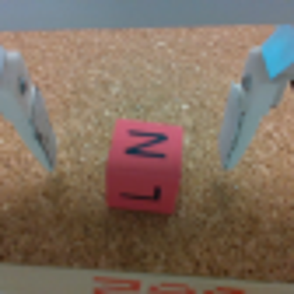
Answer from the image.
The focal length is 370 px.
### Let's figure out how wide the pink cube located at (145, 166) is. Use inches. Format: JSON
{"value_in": 1.2}

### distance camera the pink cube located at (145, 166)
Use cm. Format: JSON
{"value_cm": 16.3}

